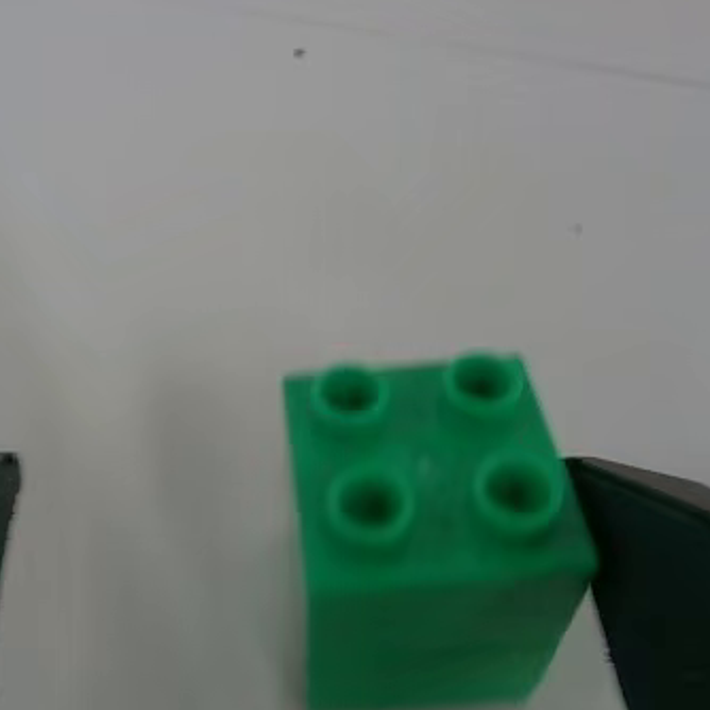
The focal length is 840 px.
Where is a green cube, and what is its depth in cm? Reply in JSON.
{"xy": [430, 530], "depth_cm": 9.3}
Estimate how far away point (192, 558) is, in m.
0.139
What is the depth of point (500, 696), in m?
0.116
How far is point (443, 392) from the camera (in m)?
0.103
